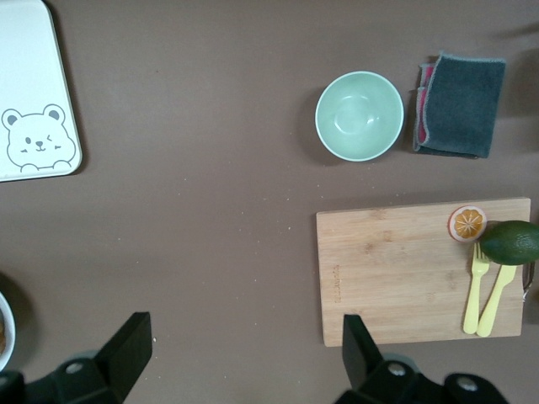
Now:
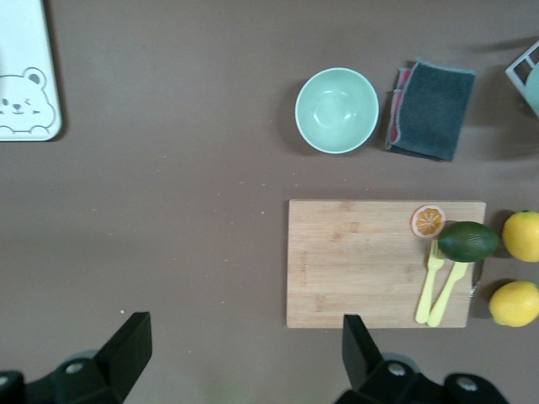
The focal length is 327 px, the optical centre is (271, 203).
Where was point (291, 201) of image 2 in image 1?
[318, 214]
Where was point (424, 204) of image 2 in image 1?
[462, 205]
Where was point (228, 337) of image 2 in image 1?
[264, 359]
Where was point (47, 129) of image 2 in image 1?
[69, 162]
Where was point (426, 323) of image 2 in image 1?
[476, 333]
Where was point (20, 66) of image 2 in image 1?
[40, 103]
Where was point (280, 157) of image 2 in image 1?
[303, 170]
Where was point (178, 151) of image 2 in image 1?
[199, 173]
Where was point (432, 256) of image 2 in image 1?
[476, 260]
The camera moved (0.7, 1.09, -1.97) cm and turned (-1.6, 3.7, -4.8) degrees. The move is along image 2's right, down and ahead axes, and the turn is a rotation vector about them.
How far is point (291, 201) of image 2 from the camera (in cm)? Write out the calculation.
Same point in image 1: (318, 214)
Lens distortion: small
Without the rotation = (318, 214) rotated by (1.6, -3.7, 4.8) degrees = (296, 208)
Parallax in y = 208 − 201 = 7 px, too small to triangulate
Depth by eye ≈ 53.8 cm
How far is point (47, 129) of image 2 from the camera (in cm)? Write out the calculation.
Same point in image 1: (69, 162)
Lens distortion: small
Without the rotation = (69, 162) rotated by (1.6, -3.7, 4.8) degrees = (42, 132)
Parallax in x = 42 − 47 = -5 px, too small to triangulate
Depth by eye ≈ 52.0 cm
